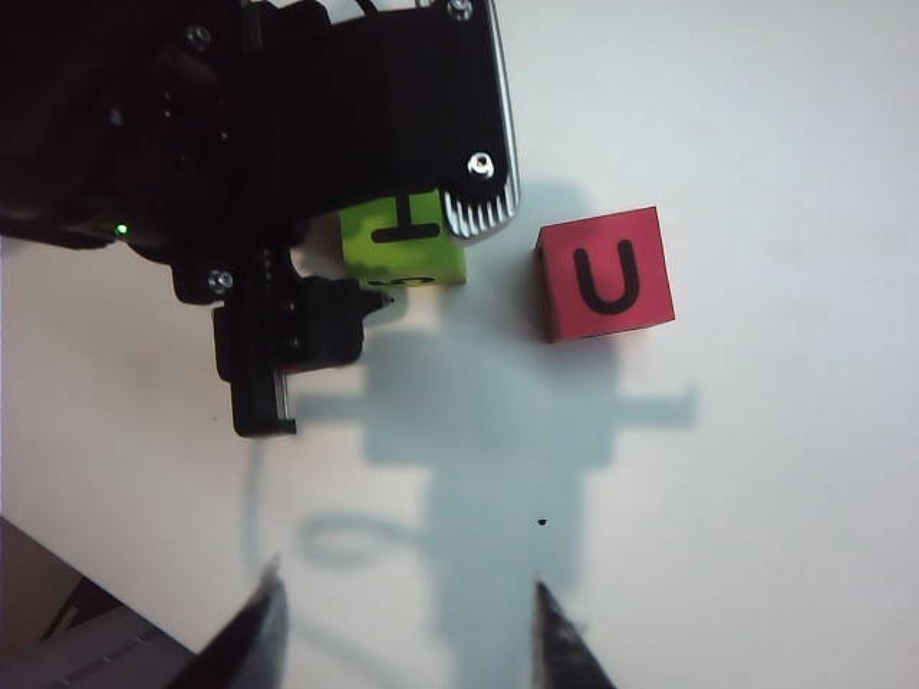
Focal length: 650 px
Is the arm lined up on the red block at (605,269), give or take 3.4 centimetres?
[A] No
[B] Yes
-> [A]
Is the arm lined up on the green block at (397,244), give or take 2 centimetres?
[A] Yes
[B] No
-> [B]
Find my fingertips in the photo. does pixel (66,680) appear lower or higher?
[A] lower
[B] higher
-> [A]
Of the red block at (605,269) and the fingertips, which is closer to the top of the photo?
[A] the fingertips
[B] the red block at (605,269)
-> [B]
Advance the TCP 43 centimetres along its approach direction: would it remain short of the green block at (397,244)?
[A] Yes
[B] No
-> [B]
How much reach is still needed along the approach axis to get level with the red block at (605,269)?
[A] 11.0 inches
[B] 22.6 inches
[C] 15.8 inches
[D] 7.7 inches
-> [D]
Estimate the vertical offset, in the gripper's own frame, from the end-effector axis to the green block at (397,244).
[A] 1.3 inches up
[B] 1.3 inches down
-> [B]
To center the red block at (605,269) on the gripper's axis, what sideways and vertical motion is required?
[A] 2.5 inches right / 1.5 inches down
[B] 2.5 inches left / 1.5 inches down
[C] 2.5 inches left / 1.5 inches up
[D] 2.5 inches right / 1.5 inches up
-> [A]
